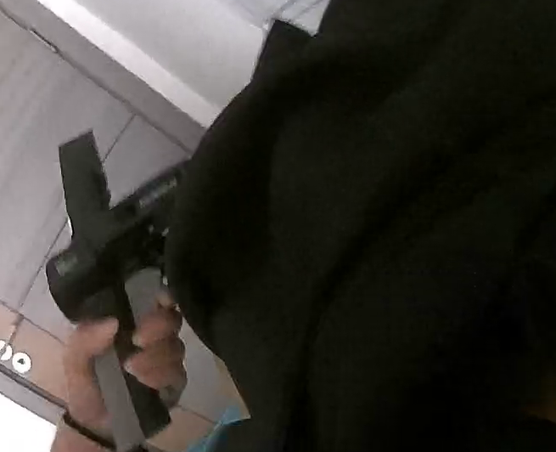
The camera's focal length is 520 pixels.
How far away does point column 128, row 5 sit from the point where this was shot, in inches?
Its depth is about 33.8in.
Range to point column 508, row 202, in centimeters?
Roughly 8.8cm.
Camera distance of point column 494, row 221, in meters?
The depth is 0.088m.
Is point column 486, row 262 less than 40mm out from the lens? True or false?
false
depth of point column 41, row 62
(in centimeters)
It's about 109.2cm away.
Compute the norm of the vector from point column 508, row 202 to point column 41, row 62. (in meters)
The distance is about 1.229m.
